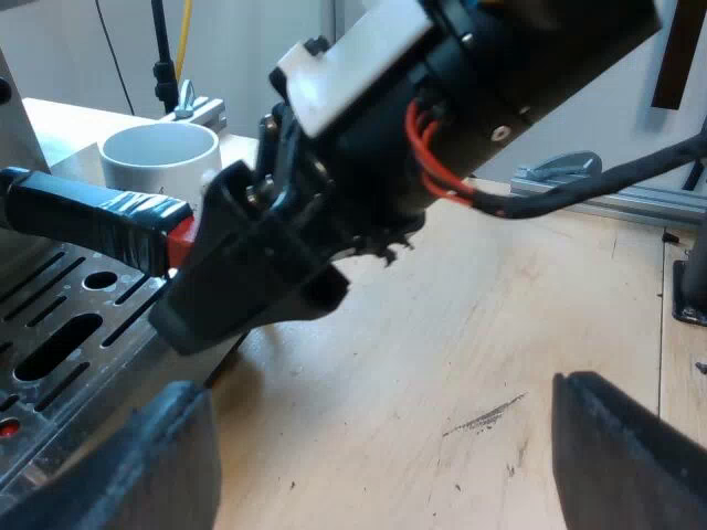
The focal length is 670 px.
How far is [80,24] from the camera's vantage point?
4.075 feet

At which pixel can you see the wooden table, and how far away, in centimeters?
[464, 331], 45.5 centimeters

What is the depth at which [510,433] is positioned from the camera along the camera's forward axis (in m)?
0.380

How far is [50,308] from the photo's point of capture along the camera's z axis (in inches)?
14.87

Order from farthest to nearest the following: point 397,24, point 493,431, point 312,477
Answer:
point 493,431, point 312,477, point 397,24

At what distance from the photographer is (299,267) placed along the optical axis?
0.229m

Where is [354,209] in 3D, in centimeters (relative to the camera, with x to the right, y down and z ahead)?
(-0.3, -2.4, 22.2)

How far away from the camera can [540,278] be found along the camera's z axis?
1.678 feet

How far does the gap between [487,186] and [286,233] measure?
17.50 inches

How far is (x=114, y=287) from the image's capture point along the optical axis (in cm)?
39.2

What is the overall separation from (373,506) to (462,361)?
0.410 feet

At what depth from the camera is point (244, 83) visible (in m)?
1.276

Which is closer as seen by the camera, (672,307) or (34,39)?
(672,307)

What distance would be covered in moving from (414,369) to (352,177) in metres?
0.229

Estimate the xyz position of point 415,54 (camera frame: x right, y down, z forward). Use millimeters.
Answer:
(16, -66, 196)

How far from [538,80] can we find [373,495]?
0.230 m

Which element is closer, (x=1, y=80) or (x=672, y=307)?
(x=1, y=80)

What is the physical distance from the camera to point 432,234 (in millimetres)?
562
